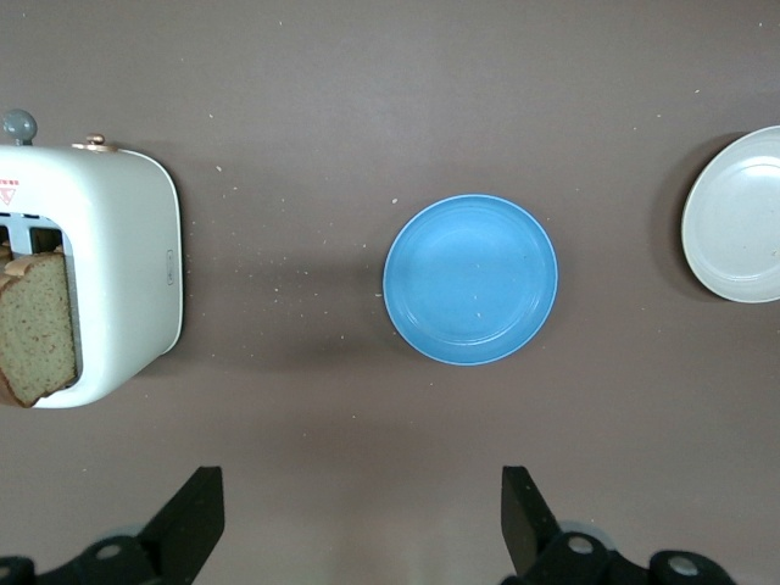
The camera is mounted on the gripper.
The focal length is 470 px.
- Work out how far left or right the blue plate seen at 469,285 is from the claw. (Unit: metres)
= right by 0.099
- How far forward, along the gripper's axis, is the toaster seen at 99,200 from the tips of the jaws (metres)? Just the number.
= 0.227
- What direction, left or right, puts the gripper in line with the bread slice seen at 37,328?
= left
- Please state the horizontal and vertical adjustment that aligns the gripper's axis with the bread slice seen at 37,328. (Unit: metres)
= left by 0.262 and up by 0.022
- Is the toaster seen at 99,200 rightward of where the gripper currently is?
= no
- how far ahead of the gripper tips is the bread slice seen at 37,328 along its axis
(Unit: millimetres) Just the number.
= 195
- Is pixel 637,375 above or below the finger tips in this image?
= above
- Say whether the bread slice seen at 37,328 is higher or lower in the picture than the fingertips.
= higher
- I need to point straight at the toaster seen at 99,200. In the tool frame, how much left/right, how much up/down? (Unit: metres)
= left by 0.230 and up by 0.122
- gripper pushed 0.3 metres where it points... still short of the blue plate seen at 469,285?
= yes
